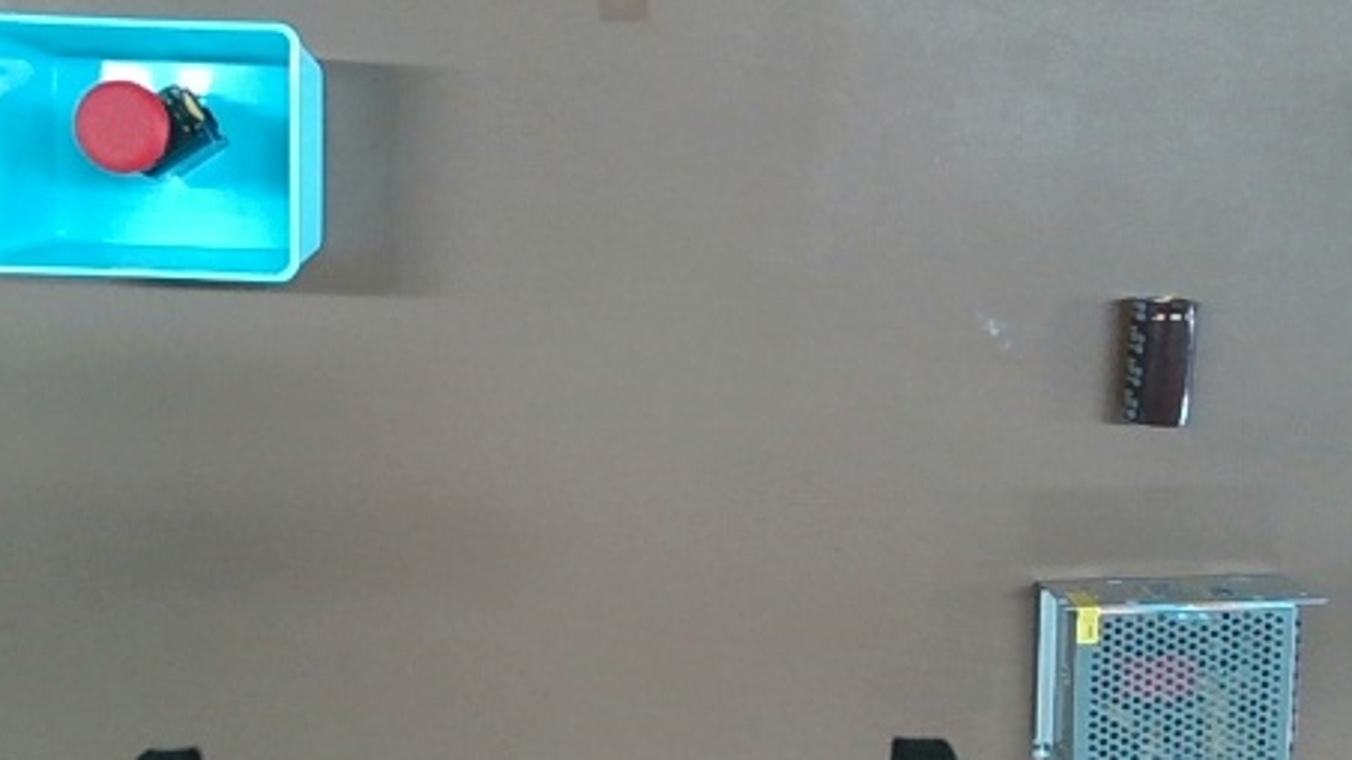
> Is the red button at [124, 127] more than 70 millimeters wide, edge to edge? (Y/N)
N
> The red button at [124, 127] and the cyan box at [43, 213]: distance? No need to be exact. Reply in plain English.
Measured point to point, the red button at [124, 127] and the cyan box at [43, 213] are 102 millimeters apart.
